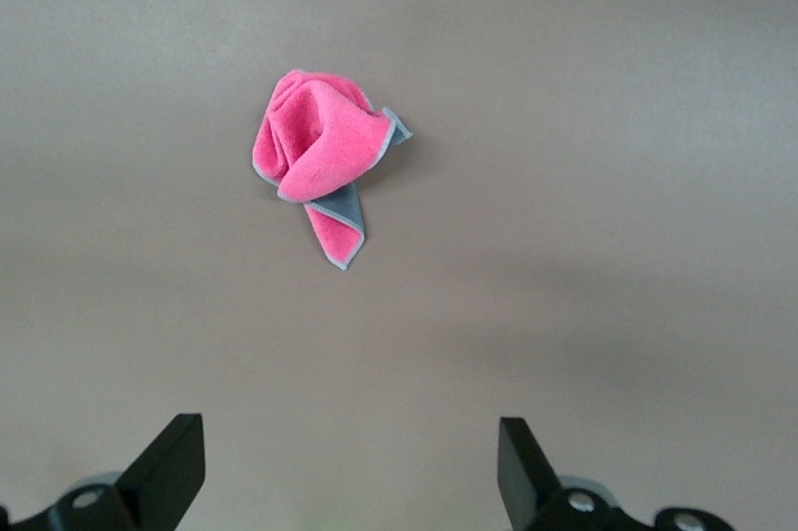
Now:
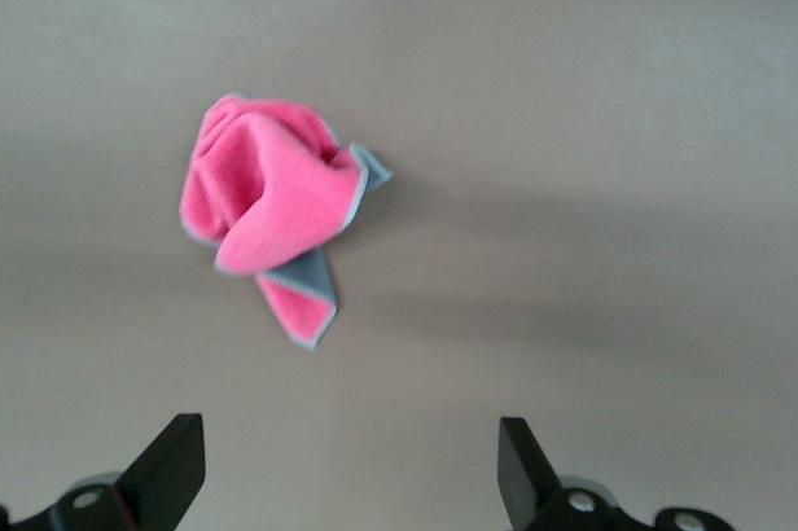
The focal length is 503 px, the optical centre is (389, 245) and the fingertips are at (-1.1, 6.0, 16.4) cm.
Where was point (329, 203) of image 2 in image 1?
[368, 140]
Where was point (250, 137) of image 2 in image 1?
[312, 98]
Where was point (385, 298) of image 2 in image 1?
[402, 232]
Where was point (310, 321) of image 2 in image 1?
[343, 247]
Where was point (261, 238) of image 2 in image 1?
[316, 168]
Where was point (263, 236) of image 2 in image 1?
[318, 166]
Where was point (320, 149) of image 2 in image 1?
[360, 112]
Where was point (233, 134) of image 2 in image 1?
[299, 95]
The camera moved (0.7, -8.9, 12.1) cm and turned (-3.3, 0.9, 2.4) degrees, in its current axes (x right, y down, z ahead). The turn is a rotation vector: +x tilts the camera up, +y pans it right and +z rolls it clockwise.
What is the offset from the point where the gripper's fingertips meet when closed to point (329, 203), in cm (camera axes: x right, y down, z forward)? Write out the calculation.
Same point in image 1: (368, 140)
Lens distortion: small
Without the rotation = (368, 140) rotated by (3.3, -0.9, -2.4) degrees = (355, 110)
Shift in y = 110 − 203 = -93 px
Pixels from centre = 110 − 245 = -135 px
Depth = (focal length × move down − pixels from centre × move ahead) / shift = (503 × (-8.9) − (-135) × 12.1) / (-93) = (-4476.7 − (-1633.5)) / (-93) = -2843.2 / (-93) = 30.6 cm
Right of the camera = (x − centre x) × depth / focal length = (329 − 389) × 30.6 / 503 = -3.7 cm
Down from the camera = (y − centre y) × depth / focal length = (203 − 245) × 30.6 / 503 = -2.6 cm
From the fingertips = (right, down, depth) − fingertips = (-3.7, -2.6, 30.6) − (-1.1, 6.0, 16.4) = (-2.6, -8.6, 14.2) cm
If I closed now, would that point be between the fingertips? no
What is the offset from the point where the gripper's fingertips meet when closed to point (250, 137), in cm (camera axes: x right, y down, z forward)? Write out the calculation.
Same point in image 1: (312, 98)
Lens distortion: small
Without the rotation = (312, 98) rotated by (3.3, -0.9, -2.4) degrees = (296, 69)
Shift in y = 69 − 137 = -68 px
Pixels from centre = 69 − 245 = -176 px
Depth = (focal length × move down − pixels from centre × move ahead) / shift = (503 × (-8.9) − (-176) × 12.1) / (-68) = (-4476.7 − (-2129.6)) / (-68) = -2347.1 / (-68) = 34.5 cm
Right of the camera = (x − centre x) × depth / focal length = (250 − 389) × 34.5 / 503 = -9.5 cm
Down from the camera = (y − centre y) × depth / focal length = (137 − 245) × 34.5 / 503 = -7.4 cm
From the fingertips = (right, down, depth) − fingertips = (-9.5, -7.4, 34.5) − (-1.1, 6.0, 16.4) = (-8.4, -13.4, 18.1) cm
If I closed now, would that point be between the fingertips? no
